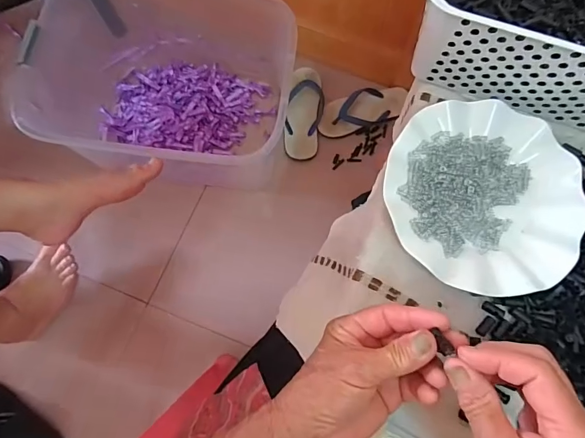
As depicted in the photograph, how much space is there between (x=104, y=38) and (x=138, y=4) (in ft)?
0.386

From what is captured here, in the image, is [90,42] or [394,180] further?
[90,42]

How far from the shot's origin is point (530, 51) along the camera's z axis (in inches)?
12.15

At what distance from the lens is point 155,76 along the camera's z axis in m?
0.908

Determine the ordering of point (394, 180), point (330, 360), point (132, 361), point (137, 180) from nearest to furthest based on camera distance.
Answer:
point (330, 360)
point (394, 180)
point (137, 180)
point (132, 361)

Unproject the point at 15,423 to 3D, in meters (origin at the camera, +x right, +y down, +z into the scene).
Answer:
(-0.505, 0.371, 0.755)

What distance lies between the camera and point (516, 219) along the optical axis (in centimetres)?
36.4

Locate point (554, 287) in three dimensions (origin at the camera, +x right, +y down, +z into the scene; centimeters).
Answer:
(22.9, 5.9, 33.5)

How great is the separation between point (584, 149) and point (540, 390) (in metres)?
0.276

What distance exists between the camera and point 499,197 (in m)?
0.367

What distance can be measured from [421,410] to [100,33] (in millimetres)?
992

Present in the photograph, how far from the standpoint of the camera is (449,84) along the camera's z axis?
38.8cm

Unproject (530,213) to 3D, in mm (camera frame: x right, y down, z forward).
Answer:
(227, -7, 364)

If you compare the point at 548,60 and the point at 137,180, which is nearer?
the point at 548,60

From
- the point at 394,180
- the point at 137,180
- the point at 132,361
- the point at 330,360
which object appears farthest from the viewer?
the point at 132,361

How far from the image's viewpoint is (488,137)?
0.377 m

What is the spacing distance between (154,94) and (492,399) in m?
0.885

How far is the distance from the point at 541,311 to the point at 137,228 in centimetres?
74.2

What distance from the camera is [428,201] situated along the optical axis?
0.361 metres

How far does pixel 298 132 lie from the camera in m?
0.903

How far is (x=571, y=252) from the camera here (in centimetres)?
33.9

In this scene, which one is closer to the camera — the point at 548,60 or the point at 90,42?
the point at 548,60

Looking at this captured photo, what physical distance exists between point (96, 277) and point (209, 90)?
472 millimetres
